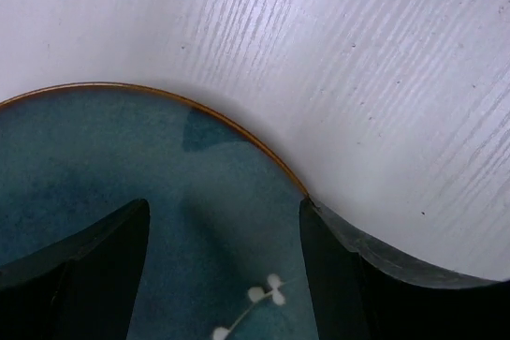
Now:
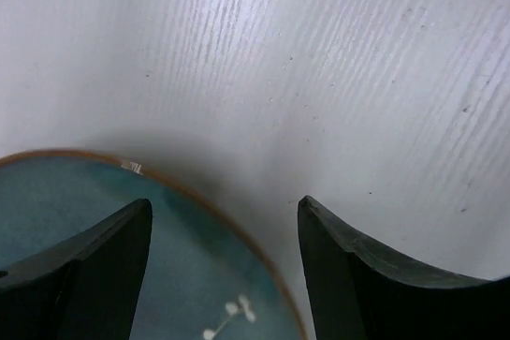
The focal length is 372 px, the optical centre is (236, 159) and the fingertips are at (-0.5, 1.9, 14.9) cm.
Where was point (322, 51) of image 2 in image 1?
[392, 42]
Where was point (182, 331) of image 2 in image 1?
[188, 332]
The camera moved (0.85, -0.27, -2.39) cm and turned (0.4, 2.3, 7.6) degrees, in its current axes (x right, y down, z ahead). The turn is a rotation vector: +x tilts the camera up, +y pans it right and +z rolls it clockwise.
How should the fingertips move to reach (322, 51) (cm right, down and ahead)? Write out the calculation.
Match in image 1: (392, 42)
Lens distortion: small
Corrected for the turn = (392, 42) rotated by (-0.4, -2.3, -7.6) degrees = (358, 28)
Disparity in x = 358 - 322 = 36 px
Pixels from centre = 358 - 236 = 122 px
Depth = (focal length · move right - pixels from centre · move ahead) / disparity = (372 · 0.85 - 122 · (-2.39)) / 36 = (316.2 - (-291.58)) / 36 = 607.78 / 36 = 16.9 cm
Right of the camera = (x - centre x) · depth / focal length = (322 - 236) · 16.9 / 372 = 3.9 cm
Down from the camera = (y - centre y) · depth / focal length = (51 - 159) · 16.9 / 372 = -4.9 cm
From the fingertips = (right, down, depth) - fingertips = (3.9, -4.9, 16.9) - (-0.5, 1.9, 14.9) = (4.4, -6.8, 2.0) cm
If I closed now, would that point be between the fingertips? no
